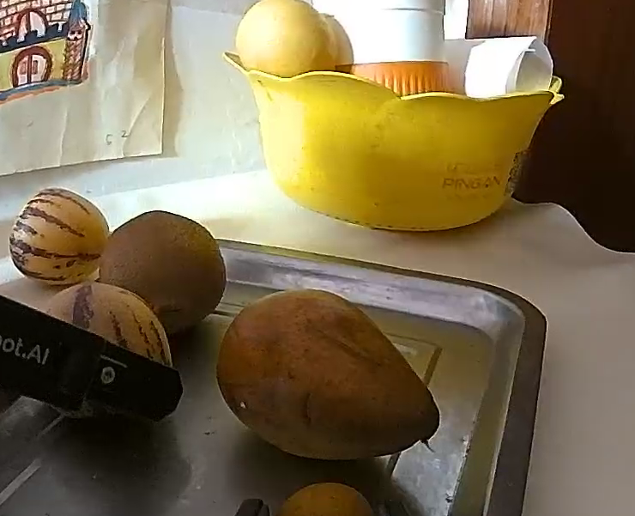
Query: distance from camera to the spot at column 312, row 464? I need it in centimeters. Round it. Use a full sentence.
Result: From the viewpoint of this photo, the spot at column 312, row 464 is 20cm away.
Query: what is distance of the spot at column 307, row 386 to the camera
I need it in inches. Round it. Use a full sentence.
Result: From the viewpoint of this photo, the spot at column 307, row 386 is 7in away.
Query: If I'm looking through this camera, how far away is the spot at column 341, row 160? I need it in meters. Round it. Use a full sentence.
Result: The camera is separated from the spot at column 341, row 160 by 0.36m.
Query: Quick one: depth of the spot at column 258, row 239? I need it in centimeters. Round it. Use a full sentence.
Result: Along the camera's viewing axis, the spot at column 258, row 239 is 38cm out.
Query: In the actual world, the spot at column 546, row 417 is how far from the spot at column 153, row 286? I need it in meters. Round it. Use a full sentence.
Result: The actual distance between the spot at column 546, row 417 and the spot at column 153, row 286 is close to 0.16m.
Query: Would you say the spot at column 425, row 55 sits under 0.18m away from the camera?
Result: nope
